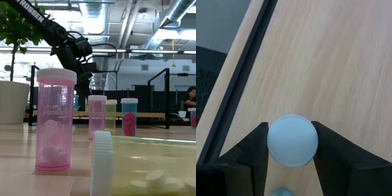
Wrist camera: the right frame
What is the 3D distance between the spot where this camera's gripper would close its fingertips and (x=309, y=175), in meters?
0.06

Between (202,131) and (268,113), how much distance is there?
8.4 cm

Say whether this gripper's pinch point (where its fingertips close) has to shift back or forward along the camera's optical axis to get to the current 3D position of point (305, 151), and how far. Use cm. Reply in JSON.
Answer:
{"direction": "back", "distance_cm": 2.4}

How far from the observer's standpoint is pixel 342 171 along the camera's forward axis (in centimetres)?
6.7

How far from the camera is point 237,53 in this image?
19.8 cm

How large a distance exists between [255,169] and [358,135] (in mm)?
114

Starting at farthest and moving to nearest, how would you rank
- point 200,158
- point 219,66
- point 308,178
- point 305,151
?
1. point 219,66
2. point 200,158
3. point 308,178
4. point 305,151

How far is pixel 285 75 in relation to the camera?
166 millimetres

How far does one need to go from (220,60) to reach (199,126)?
1.211ft

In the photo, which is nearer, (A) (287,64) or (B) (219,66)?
(A) (287,64)

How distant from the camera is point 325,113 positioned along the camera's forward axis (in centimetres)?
15.9

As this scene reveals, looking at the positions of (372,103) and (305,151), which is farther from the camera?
(372,103)

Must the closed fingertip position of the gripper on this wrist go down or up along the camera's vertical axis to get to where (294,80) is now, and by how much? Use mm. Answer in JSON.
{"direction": "up", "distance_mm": 36}

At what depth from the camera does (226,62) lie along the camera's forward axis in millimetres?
208

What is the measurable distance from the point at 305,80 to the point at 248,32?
9.2cm

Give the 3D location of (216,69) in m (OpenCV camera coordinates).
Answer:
(-0.231, -0.085, 0.501)

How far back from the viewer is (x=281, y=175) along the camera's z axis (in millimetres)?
146

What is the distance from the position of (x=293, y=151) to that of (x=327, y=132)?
1.9cm

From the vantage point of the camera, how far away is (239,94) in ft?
0.54

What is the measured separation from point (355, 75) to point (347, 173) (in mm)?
119

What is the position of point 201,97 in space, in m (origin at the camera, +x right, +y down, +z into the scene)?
(-0.269, -0.003, 0.481)

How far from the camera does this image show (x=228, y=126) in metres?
0.16

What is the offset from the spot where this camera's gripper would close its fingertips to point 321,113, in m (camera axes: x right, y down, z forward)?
(0.027, -0.007, 0.049)

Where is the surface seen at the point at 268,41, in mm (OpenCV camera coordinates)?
(-26, -56, 174)

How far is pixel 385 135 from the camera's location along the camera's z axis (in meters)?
0.15

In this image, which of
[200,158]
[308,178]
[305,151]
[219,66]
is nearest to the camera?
[305,151]

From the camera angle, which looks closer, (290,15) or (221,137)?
(221,137)
